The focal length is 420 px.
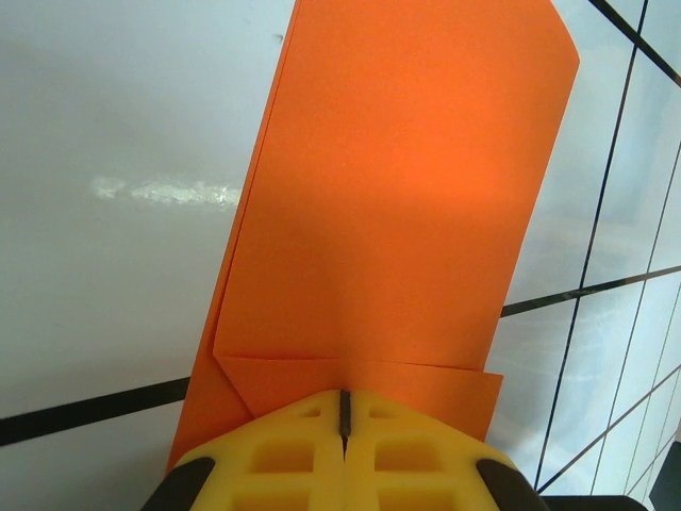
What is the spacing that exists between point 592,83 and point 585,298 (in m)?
0.091

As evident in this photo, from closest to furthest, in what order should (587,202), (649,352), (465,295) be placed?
(465,295)
(587,202)
(649,352)

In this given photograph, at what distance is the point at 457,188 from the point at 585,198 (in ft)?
0.278

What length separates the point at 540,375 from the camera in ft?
0.556

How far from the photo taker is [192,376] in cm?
7.0

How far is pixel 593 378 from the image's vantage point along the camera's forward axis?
0.218 metres

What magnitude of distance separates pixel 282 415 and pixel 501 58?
3.92 inches

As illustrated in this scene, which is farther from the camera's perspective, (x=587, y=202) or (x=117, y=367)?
(x=587, y=202)

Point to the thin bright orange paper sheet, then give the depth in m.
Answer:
(394,192), 0.091 m

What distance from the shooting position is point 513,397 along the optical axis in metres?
0.157

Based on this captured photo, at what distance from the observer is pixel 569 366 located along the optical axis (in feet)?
0.623

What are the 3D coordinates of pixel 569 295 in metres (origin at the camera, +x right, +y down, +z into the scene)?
(0.095, 0.015, 0.171)

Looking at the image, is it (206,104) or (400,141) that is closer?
(206,104)

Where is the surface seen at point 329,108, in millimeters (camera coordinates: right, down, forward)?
(-2, -27, 76)

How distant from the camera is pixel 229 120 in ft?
0.213

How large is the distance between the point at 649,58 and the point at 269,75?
0.594 ft

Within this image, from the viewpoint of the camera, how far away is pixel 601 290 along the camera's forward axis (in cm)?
19.7

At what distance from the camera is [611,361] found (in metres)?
0.234
